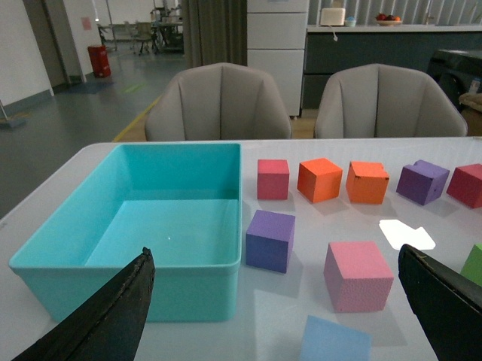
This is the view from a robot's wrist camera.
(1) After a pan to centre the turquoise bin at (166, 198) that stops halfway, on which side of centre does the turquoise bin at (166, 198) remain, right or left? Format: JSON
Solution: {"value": "left"}
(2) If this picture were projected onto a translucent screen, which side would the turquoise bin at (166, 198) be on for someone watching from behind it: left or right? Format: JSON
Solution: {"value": "right"}
